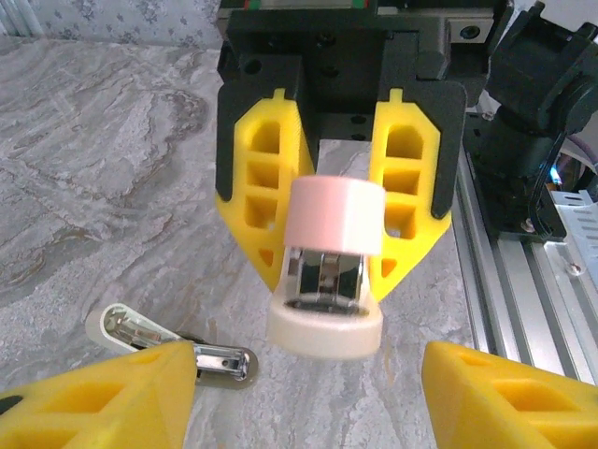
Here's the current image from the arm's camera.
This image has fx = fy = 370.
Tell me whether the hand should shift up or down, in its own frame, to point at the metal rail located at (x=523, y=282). Down
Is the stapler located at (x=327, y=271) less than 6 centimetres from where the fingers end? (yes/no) Yes
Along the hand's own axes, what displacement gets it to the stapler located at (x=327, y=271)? Right by 0.4 centimetres, then up by 2.4 centimetres, then forward by 0.5 centimetres
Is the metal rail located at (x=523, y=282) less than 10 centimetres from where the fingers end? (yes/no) No
